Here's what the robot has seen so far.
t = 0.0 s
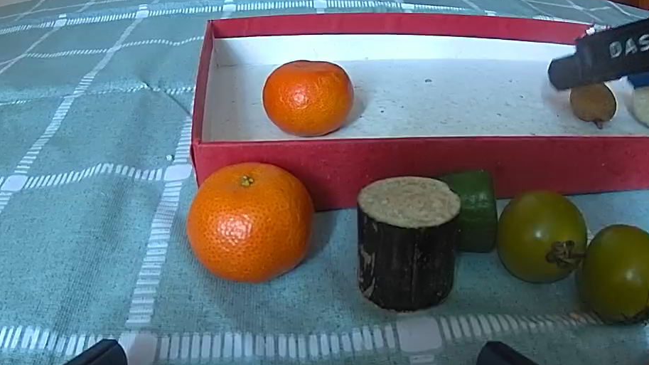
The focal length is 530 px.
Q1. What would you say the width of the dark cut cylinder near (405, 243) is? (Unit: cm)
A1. 3.2 cm

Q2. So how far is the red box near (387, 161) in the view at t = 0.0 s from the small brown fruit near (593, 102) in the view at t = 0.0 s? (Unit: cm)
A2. 17.6 cm

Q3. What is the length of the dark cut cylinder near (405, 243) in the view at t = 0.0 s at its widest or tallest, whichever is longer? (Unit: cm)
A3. 4.6 cm

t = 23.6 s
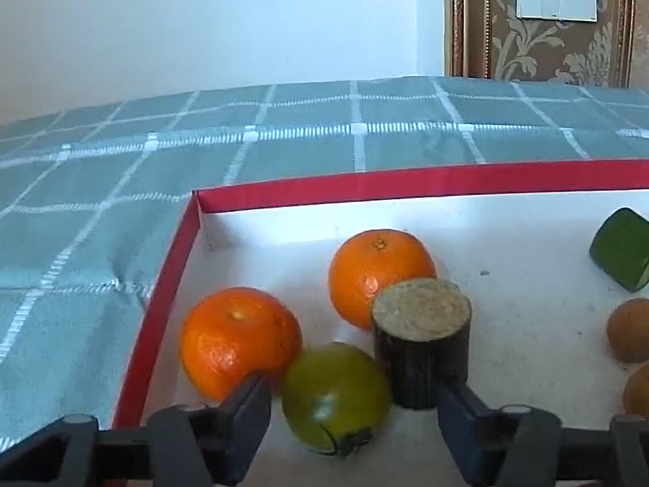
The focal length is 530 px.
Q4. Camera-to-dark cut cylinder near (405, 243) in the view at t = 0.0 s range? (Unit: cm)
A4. 16.0 cm

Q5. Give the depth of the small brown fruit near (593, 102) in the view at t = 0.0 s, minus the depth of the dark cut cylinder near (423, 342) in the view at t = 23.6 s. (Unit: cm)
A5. 12.6 cm

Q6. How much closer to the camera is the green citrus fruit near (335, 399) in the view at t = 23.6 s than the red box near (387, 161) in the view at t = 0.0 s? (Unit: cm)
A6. 5.2 cm

